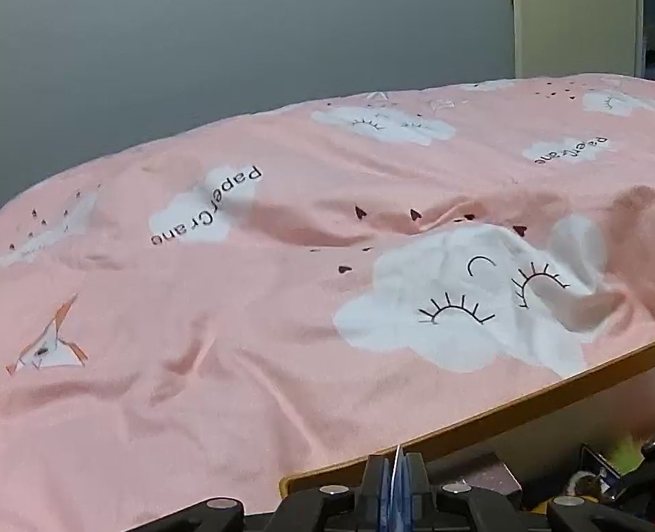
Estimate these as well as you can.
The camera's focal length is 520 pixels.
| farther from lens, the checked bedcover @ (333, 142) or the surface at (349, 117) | Not visible. |
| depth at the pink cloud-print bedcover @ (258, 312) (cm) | 40.5 |
